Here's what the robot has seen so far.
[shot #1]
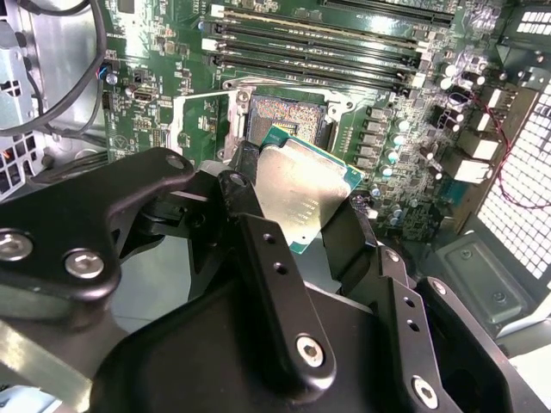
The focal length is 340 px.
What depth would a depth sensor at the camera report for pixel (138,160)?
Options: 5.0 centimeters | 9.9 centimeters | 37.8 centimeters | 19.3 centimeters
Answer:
9.9 centimeters
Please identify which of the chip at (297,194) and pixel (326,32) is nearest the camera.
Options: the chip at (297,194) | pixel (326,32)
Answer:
the chip at (297,194)
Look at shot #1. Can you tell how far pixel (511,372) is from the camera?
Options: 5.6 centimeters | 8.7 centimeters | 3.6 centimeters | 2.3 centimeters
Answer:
8.7 centimeters
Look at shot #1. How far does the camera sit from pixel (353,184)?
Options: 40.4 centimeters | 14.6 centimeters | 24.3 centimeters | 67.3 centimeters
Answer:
14.6 centimeters
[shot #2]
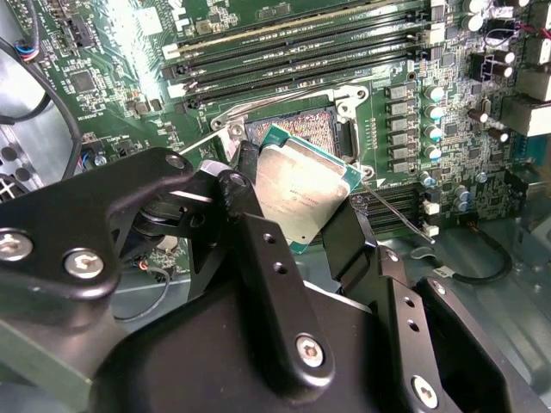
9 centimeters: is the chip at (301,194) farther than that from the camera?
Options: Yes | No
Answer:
Yes
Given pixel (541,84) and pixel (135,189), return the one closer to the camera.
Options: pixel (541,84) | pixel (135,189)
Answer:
pixel (135,189)
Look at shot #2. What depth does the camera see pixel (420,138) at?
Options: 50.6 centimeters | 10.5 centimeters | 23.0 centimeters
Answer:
23.0 centimeters
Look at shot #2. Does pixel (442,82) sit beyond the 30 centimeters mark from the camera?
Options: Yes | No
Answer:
No
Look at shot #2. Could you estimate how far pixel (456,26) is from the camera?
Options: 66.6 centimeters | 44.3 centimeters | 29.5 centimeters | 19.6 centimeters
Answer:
19.6 centimeters
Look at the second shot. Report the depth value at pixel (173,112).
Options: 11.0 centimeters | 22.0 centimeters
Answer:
22.0 centimeters
